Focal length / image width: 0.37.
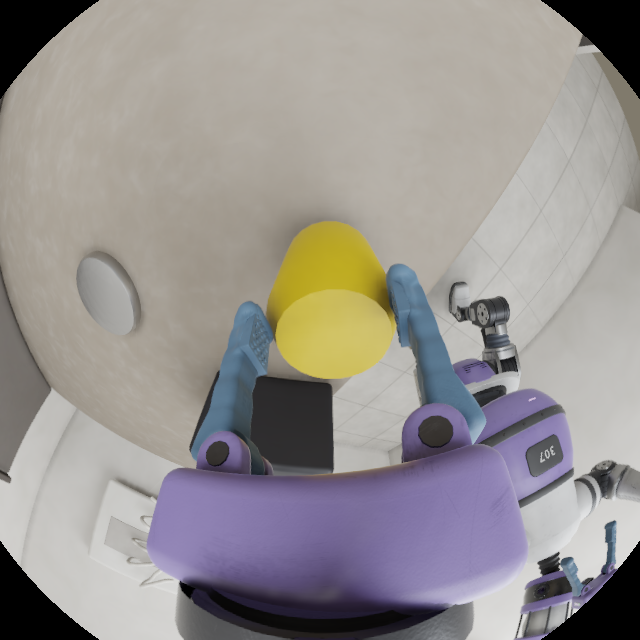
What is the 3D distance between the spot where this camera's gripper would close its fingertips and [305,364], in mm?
43

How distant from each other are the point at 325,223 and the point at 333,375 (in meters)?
0.13

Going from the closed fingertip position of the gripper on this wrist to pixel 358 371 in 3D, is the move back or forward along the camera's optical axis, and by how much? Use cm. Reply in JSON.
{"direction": "forward", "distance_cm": 1.9}

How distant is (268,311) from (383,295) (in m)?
0.07

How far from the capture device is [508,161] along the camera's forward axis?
0.17m

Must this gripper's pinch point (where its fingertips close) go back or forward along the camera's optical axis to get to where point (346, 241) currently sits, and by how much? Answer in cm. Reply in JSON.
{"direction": "forward", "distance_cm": 2.2}

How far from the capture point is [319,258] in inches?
5.09

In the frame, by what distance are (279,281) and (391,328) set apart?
0.235ft

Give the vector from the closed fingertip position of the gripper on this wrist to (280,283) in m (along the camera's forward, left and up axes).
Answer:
(0.000, 0.026, 0.013)

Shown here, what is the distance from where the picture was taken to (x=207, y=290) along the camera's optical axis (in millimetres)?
284

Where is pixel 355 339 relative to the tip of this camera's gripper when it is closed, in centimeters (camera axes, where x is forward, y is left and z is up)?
(0.2, -1.8, -2.1)

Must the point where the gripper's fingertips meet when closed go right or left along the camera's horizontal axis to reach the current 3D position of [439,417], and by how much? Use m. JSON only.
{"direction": "right", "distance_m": 0.028}

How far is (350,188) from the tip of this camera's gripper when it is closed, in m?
0.15

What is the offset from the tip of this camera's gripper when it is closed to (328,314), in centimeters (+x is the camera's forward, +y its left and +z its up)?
(-0.8, -0.2, -0.6)

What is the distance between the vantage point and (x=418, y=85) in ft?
0.45

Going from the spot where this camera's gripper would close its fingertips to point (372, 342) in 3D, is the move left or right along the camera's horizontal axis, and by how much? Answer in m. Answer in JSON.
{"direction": "right", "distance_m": 0.029}

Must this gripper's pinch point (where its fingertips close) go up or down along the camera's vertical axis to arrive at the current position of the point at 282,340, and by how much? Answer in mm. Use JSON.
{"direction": "down", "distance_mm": 21}

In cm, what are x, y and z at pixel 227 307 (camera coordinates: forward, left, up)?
(29.9, 12.5, 1.7)

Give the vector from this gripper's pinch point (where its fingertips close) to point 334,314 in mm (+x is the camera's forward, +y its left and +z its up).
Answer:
(-8, -5, -6)

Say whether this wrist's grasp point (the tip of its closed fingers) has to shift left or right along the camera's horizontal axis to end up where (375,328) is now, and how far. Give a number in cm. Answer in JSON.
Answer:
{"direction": "right", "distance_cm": 2.9}
